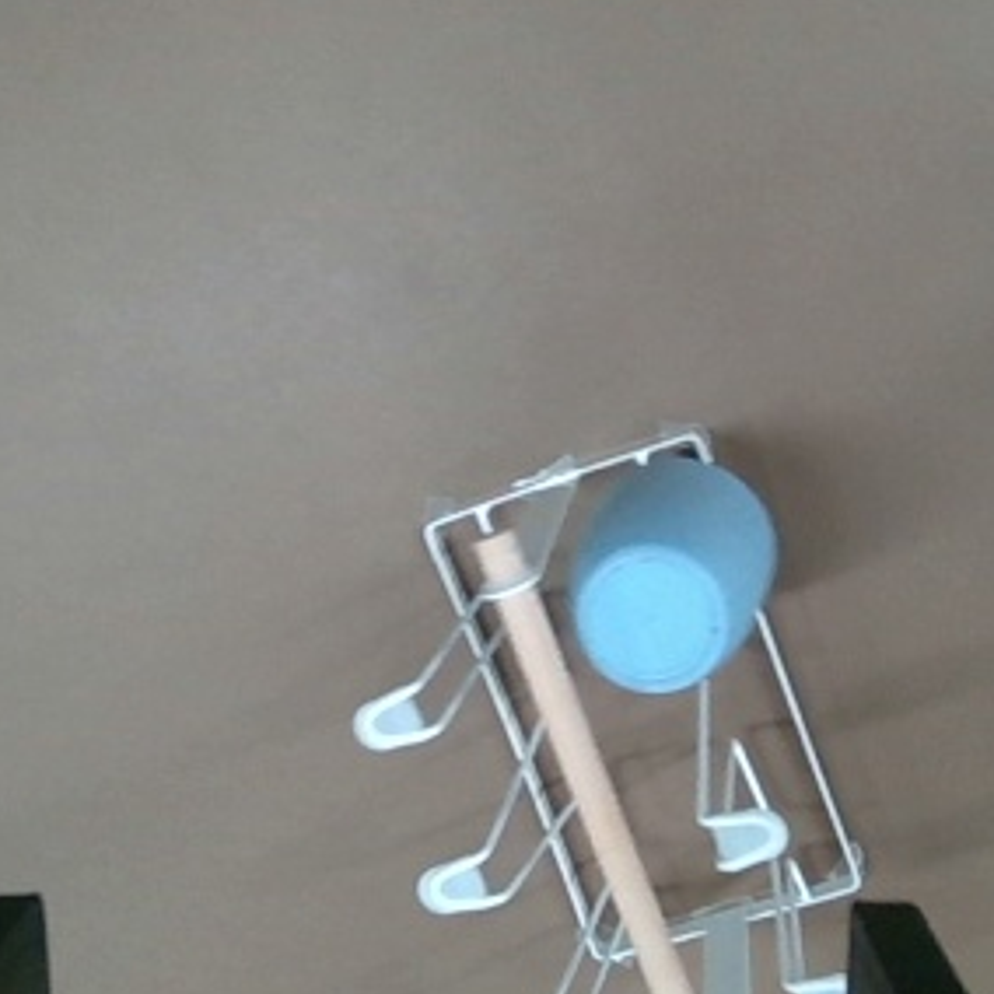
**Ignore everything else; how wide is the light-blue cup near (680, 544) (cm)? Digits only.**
6.6

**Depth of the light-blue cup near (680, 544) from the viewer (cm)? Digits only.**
46.2

